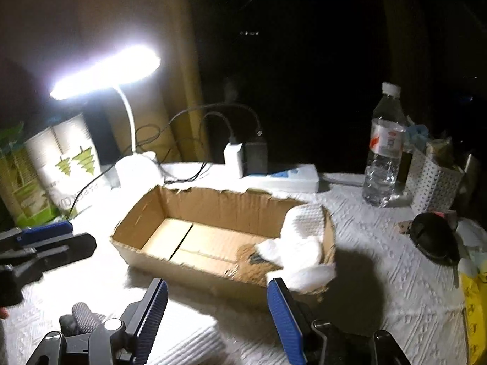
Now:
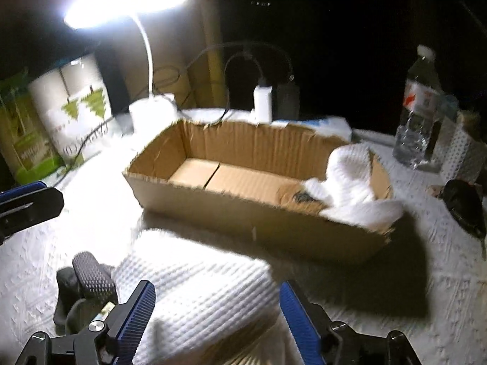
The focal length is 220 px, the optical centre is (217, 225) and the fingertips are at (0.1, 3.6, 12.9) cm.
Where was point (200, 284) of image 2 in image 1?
[163, 336]
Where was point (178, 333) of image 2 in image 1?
out of view
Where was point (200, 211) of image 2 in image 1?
[170, 273]
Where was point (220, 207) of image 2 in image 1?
[184, 273]
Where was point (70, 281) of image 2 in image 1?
[71, 325]
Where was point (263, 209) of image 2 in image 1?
[213, 277]
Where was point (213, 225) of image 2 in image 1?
[184, 283]
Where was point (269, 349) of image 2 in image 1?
out of view
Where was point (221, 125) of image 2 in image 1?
[191, 190]
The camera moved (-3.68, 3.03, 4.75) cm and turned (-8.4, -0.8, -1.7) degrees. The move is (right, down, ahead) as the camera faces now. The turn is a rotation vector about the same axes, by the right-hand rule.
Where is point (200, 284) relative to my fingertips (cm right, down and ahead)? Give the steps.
Match in image 1: (163, 336)
Lens distortion: too large to triangulate
Depth ≈ 14.3 cm
Right of the camera ≈ -1.1 cm
Down from the camera ≈ 4.0 cm
Offset = (right, down, depth) - fingertips = (-1.1, 4.0, 14.3) - (0.1, 3.6, 12.9) = (-1.2, 0.4, 1.4) cm
Would the fingertips close on that exact spot? maybe
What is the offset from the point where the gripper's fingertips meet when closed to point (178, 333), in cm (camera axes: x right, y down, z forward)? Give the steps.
Match in image 1: out of view, so can't triangulate
Depth ≈ 12.1 cm
Right of the camera ≈ -2.3 cm
Down from the camera ≈ 6.6 cm
Offset = (right, down, depth) - fingertips = (-2.3, 6.6, 12.1) - (0.1, 3.6, 12.9) = (-2.4, 3.0, -0.8) cm
Would the fingertips close on that exact spot? no
